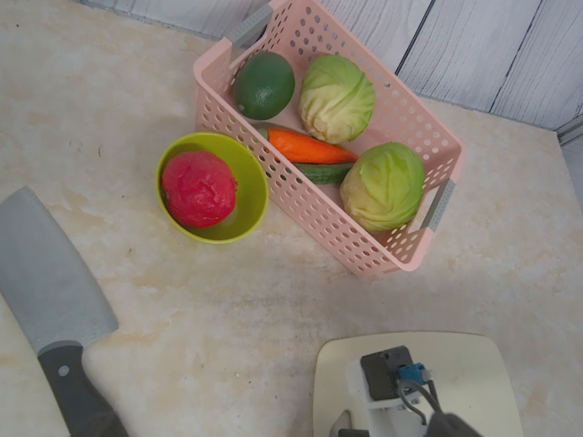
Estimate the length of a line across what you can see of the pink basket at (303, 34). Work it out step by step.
Real size ≈ 29.4 cm
Opposite edges: (227, 36), (434, 234)
Size in pixels = √((434 - 227)² + (234 - 36)²) = 286 px
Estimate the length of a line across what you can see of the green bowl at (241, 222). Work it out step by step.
Real size ≈ 11.3 cm
Opposite edges: (170, 145), (253, 229)
Size in pixels = √((253 - 170)² + (229 - 145)²) = 118 px
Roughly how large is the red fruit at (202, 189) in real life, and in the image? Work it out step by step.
Real size ≈ 6.6 cm
Opposite edges: (163, 189), (235, 189)
Size in pixels = 235 - 163 = 72 px
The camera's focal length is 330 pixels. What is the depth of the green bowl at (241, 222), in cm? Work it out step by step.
Distance from the camera = focal length · real size / size in pixels = 330 · 11.3 / 118 = 31.6 cm
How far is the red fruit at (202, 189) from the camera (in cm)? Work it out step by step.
Distance from the camera = focal length · real size / size in pixels = 330 · 6.6 / 72 = 30.2 cm
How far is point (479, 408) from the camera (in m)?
0.41
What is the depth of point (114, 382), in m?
0.29
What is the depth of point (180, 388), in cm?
30.4
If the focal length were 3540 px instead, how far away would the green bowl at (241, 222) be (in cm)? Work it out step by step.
Distance from the camera = focal length · real size / size in pixels = 3540 · 11.3 / 118 = 339.0 cm
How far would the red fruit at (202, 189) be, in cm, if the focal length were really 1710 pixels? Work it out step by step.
Distance from the camera = focal length · real size / size in pixels = 1710 · 6.6 / 72 = 156.8 cm
